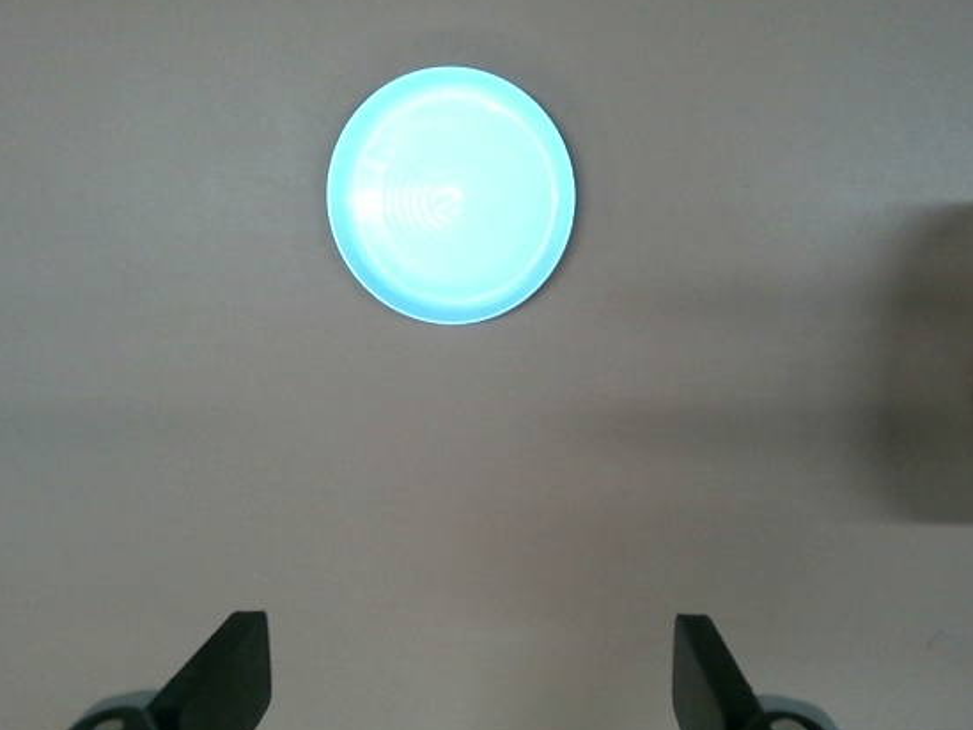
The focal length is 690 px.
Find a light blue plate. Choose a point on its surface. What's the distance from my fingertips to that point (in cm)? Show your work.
Where the fingertips would meet: pixel (471, 653), depth ≈ 16.4 cm
Light blue plate: pixel (451, 183), depth ≈ 51.9 cm
Forward = object depth − fingertip depth = 51.9 − 16.4 = 35.5 cm
Right of the fingertips ≈ -3.8 cm
Down from the fingertips ≈ -22.2 cm
Total distance = √(forward² + right² + down²) = √(35.5² + (-3.8)² + (-22.2)²) = 42.0 cm
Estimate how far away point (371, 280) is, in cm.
52.9
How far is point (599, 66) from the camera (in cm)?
50.2
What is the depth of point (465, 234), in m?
0.527
